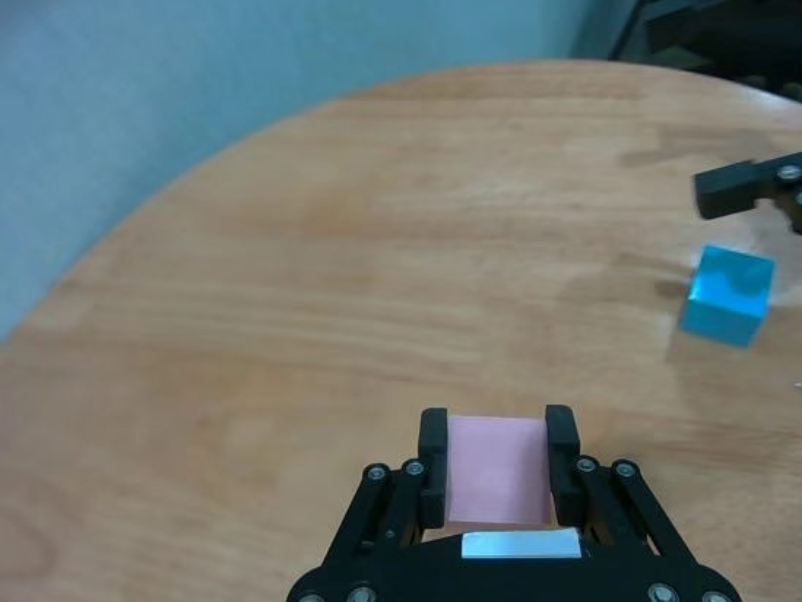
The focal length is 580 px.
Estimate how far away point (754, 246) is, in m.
0.283
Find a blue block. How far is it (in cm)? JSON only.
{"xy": [728, 297], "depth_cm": 23.9}
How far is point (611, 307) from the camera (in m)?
0.279
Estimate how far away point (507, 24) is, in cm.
83.8
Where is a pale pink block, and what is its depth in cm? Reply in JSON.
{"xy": [498, 462], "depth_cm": 16.1}
